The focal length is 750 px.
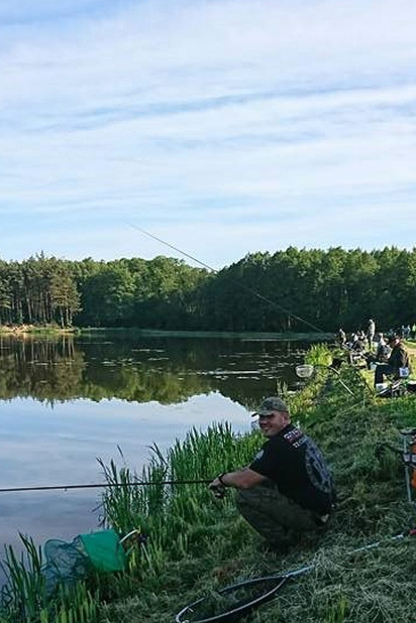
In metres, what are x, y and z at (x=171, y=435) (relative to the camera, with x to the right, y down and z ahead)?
(-0.78, 2.64, 15.91)

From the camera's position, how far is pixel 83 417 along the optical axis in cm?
1912

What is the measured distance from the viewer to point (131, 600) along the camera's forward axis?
5.47 metres

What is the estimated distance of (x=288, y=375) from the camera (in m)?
28.3

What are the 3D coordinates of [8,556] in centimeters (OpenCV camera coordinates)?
(-174, 215, 662)

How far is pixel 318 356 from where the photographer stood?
2968 cm

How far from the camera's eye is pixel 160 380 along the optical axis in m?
28.5

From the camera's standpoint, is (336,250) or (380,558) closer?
(380,558)

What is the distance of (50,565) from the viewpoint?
577cm

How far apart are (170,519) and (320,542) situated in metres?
2.42

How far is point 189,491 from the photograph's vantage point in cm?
834

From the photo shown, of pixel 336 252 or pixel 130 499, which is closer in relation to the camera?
pixel 130 499

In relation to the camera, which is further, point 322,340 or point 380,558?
point 322,340

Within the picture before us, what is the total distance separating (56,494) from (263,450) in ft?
21.5

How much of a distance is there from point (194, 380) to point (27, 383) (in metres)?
6.28

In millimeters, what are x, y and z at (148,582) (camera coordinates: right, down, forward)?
(-454, 2086, 5798)

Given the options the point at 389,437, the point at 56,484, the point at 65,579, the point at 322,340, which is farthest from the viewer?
the point at 322,340

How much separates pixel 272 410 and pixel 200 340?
61.0 metres

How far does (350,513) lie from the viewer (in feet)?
18.8

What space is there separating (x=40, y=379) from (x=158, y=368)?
6.09 m

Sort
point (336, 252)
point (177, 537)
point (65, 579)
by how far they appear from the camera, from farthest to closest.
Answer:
1. point (336, 252)
2. point (177, 537)
3. point (65, 579)

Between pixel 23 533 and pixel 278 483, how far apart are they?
5.02 metres

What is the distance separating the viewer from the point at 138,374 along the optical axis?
30957 millimetres
